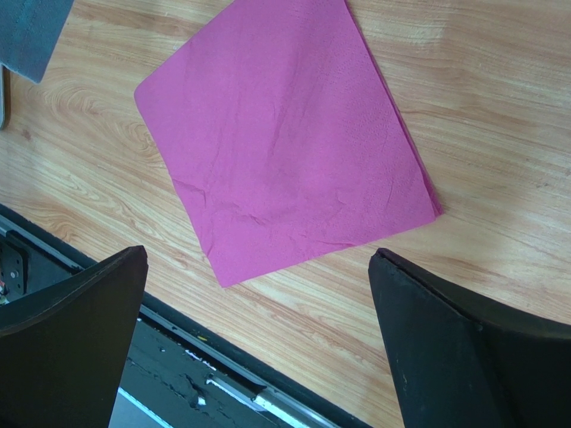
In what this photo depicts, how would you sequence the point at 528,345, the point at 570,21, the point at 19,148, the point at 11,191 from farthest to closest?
1. the point at 11,191
2. the point at 19,148
3. the point at 570,21
4. the point at 528,345

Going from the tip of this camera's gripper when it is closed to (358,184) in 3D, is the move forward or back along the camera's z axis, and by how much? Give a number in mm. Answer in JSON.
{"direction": "forward", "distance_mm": 125}

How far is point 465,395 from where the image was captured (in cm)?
8.3

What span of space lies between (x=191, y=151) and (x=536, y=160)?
0.248 metres

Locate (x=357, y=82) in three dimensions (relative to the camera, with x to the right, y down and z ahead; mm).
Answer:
(47, -87, 258)

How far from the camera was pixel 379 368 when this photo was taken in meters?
0.308

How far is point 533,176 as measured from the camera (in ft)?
0.757

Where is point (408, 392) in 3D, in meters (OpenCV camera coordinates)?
(0.036, 0.052, 0.115)

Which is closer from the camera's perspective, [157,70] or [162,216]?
[157,70]

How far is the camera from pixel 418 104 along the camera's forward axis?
0.247m

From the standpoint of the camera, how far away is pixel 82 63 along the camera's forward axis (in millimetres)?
363

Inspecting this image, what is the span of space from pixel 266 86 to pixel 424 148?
0.395ft

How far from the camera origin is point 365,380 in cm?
31.6

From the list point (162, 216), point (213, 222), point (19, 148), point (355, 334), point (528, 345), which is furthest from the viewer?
point (19, 148)

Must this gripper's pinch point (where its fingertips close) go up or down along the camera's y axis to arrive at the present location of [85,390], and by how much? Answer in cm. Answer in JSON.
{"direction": "down", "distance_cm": 3.0}

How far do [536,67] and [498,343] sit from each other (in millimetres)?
204

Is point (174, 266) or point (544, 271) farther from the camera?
point (174, 266)

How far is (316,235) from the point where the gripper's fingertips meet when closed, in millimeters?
153

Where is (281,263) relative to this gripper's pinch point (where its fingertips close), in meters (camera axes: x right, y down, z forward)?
(0.008, 0.025, 0.171)

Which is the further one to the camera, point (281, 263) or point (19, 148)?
point (19, 148)

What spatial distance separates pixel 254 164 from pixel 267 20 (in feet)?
0.345

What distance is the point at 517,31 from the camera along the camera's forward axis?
0.216 metres

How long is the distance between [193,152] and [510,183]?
23.6 cm

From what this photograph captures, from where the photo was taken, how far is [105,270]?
113 mm

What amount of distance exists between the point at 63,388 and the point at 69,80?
382 mm

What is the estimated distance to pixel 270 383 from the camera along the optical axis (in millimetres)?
386

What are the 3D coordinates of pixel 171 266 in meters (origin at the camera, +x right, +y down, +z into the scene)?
(-0.116, 0.053, 0.380)
